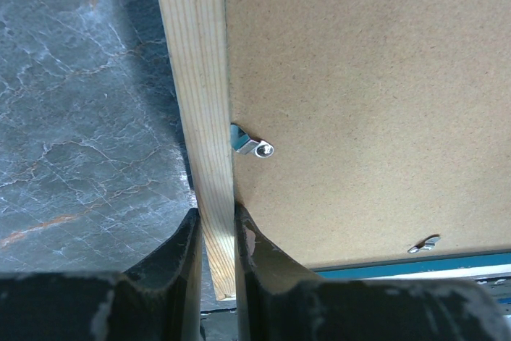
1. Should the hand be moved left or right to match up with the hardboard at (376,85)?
right
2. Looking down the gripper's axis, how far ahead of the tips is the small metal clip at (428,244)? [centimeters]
about 0.7 centimeters
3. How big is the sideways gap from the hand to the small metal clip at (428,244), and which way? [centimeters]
right 12.9 centimeters
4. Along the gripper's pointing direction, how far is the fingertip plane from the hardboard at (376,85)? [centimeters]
about 0.9 centimeters
